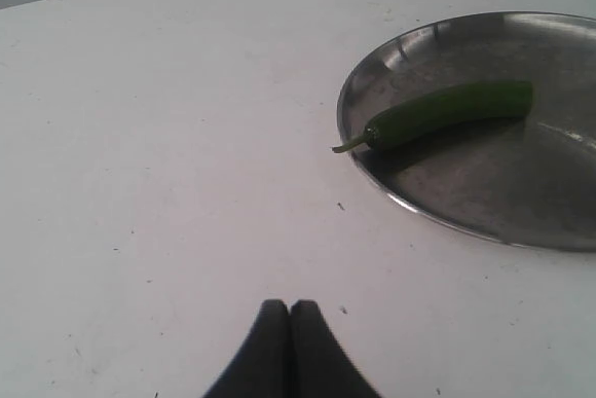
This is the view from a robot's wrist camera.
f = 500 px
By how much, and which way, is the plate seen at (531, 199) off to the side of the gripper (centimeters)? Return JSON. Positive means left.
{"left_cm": -14.9}
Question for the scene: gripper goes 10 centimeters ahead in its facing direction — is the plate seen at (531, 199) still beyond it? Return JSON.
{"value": true}
